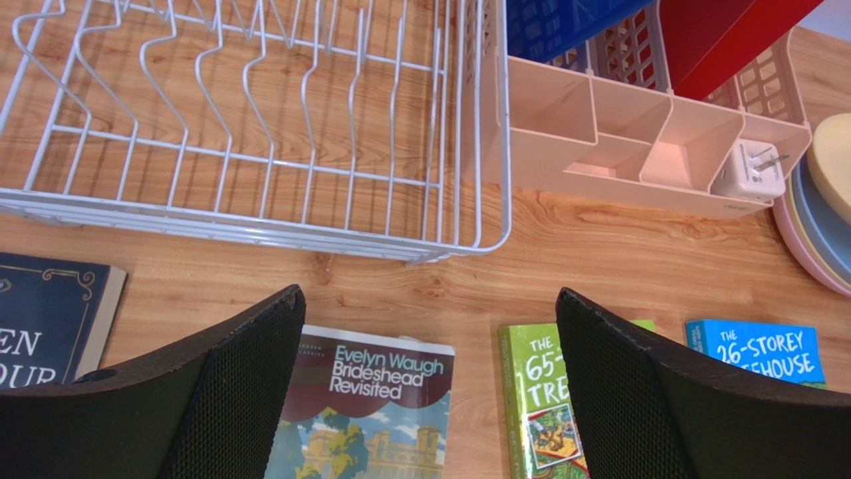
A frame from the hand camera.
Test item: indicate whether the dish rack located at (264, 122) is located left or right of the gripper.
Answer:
left
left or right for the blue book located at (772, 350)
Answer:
right
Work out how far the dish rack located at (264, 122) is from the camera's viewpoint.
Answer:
34.5 cm
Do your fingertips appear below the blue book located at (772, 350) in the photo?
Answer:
no
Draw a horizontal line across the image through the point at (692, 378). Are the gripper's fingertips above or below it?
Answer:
above
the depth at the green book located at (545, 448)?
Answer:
31.3 cm
